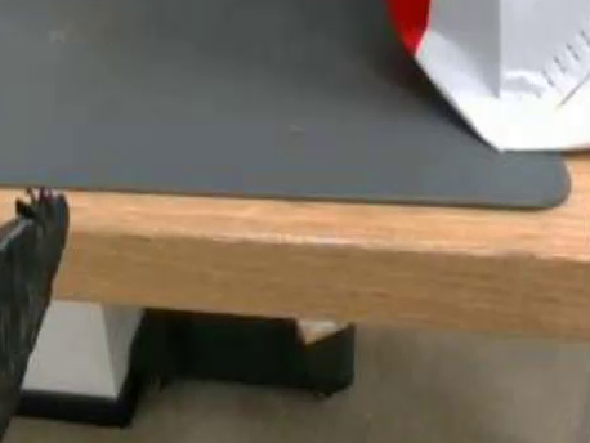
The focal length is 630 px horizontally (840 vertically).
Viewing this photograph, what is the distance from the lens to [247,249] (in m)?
0.196

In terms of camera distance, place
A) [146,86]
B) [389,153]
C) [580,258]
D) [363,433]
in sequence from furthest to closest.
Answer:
1. [363,433]
2. [146,86]
3. [389,153]
4. [580,258]

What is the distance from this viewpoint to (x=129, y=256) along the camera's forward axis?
0.204 m

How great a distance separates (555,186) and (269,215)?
9.4 cm

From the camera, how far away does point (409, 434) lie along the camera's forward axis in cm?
118.8

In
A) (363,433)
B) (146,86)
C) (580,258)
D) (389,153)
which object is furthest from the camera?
(363,433)

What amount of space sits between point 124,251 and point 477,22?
13.3cm

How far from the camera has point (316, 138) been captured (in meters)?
0.236

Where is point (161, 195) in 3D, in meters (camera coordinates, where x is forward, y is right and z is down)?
(0.214, -0.046, -0.007)

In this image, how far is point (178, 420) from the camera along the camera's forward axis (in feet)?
3.976

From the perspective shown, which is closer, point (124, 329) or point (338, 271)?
point (338, 271)

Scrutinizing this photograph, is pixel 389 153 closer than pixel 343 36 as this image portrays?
Yes

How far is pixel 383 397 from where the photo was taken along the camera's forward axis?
49.30 inches

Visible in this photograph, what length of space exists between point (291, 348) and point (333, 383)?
98 millimetres

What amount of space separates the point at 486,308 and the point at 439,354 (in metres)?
1.199

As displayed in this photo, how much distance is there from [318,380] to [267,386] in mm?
107

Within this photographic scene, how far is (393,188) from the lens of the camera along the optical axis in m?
0.208

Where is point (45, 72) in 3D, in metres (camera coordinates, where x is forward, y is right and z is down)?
(0.295, -0.120, -0.054)

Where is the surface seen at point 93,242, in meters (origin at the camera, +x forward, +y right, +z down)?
(0.205, -0.067, 0.005)

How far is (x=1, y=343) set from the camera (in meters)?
0.100

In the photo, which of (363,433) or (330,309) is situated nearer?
(330,309)

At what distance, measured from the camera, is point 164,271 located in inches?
8.04

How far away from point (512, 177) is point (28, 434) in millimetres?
1188
